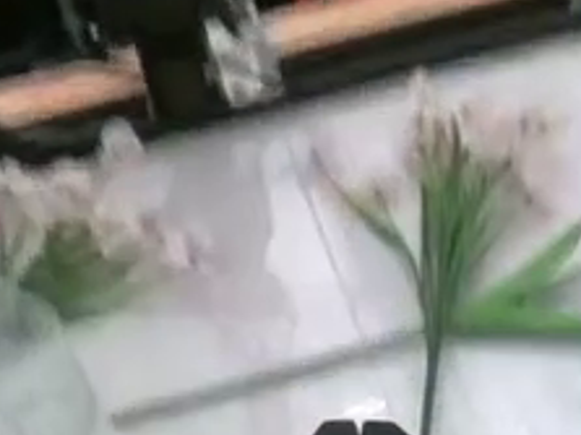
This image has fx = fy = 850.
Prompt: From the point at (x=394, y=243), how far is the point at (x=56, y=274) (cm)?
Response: 21.9

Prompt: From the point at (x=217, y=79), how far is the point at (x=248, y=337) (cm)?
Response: 27.1

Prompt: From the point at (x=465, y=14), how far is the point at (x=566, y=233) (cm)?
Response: 31.2

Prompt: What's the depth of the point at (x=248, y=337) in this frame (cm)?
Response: 49.5

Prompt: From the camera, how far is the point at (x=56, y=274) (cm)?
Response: 54.2

